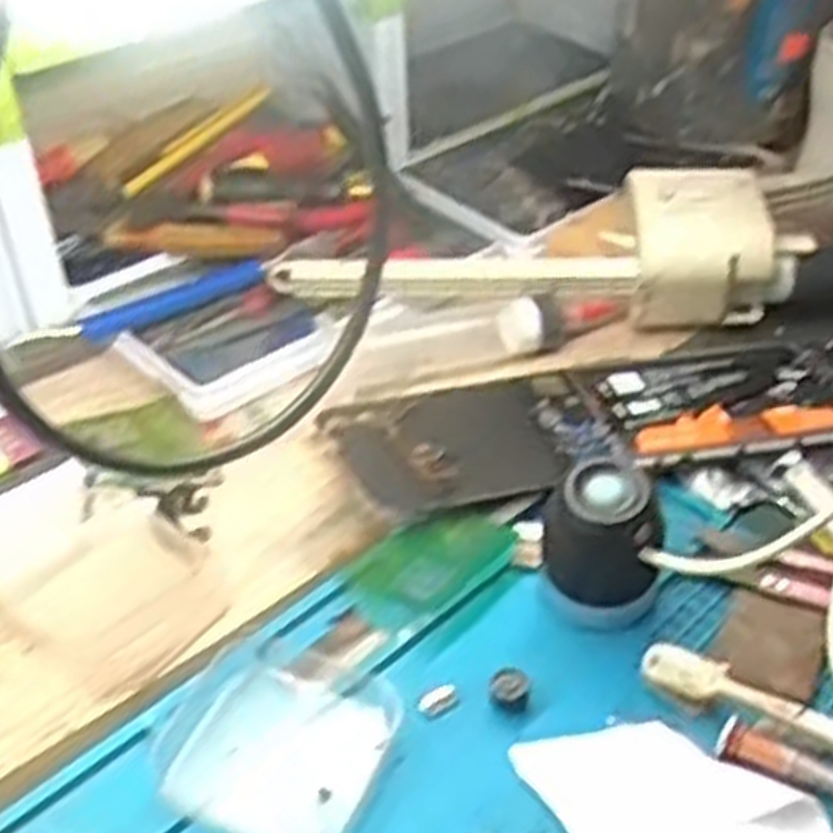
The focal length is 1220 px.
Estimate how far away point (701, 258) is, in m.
0.53
